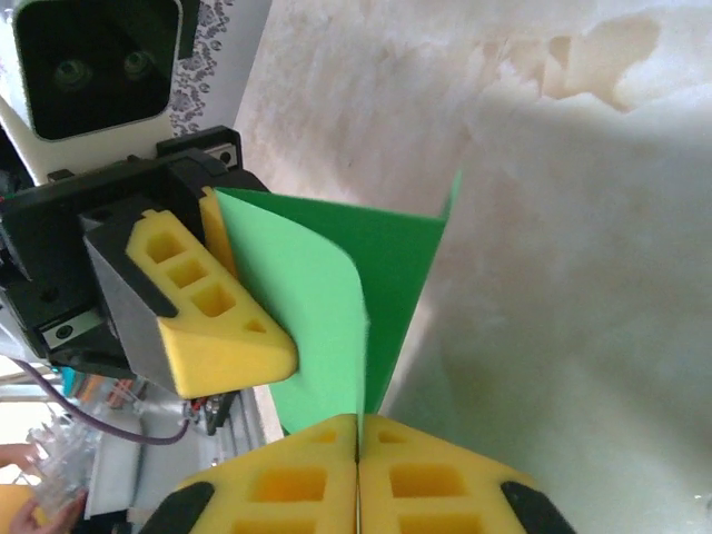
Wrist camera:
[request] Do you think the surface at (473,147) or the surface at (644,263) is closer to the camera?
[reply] surface at (644,263)
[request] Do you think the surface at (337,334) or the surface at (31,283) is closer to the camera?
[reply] surface at (337,334)
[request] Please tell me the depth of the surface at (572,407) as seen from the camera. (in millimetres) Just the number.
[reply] 125
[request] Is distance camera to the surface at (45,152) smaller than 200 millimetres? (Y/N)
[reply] Y.
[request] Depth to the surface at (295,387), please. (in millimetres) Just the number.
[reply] 142
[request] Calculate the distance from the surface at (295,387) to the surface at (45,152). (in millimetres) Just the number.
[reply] 113
